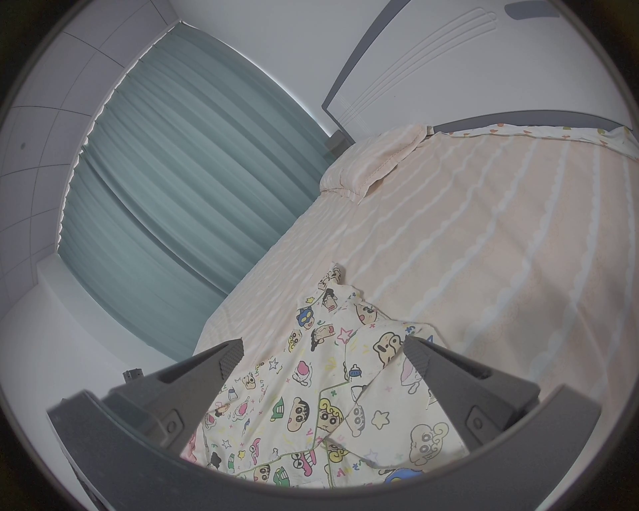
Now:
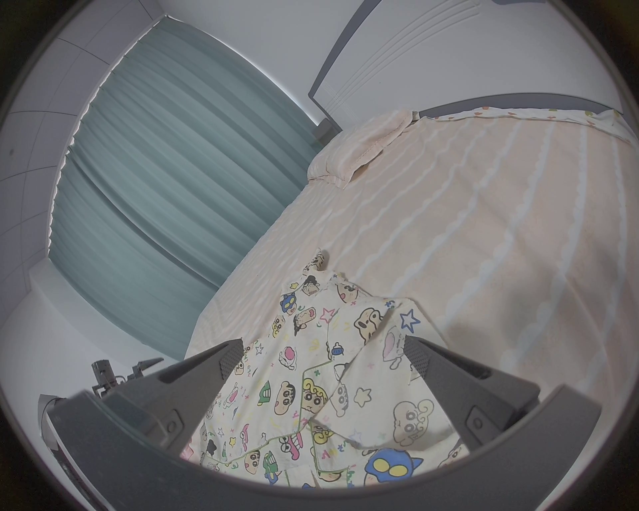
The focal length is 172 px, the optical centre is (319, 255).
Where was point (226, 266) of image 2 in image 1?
[235, 274]
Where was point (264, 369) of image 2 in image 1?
[279, 385]
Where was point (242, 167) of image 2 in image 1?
[254, 176]
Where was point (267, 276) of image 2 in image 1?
[279, 289]
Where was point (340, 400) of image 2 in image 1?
[356, 421]
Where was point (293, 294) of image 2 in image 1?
[309, 309]
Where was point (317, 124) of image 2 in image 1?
[329, 135]
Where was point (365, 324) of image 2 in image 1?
[385, 348]
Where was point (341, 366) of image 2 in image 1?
[359, 388]
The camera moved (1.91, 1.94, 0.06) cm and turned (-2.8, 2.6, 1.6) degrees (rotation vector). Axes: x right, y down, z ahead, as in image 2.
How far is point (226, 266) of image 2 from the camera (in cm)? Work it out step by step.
Same point in image 1: (235, 274)
Lens distortion: too large to triangulate
Depth by eye ≈ 153.5 cm
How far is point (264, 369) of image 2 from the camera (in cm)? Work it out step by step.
Same point in image 1: (279, 385)
Lens distortion: too large to triangulate
Depth by eye ≈ 28.7 cm
